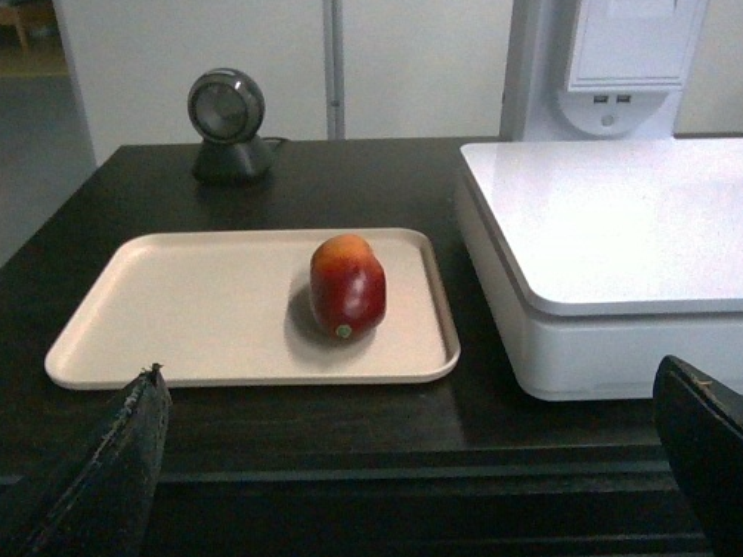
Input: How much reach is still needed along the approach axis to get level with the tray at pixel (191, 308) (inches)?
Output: 13.2
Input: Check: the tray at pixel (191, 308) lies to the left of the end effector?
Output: Yes.
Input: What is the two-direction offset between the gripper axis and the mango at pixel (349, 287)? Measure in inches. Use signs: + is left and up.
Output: 0.4, -6.5
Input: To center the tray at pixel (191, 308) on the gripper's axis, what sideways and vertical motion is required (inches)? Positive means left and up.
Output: 5.6, -8.5
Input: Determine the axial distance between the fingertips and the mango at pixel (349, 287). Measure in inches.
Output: 11.3
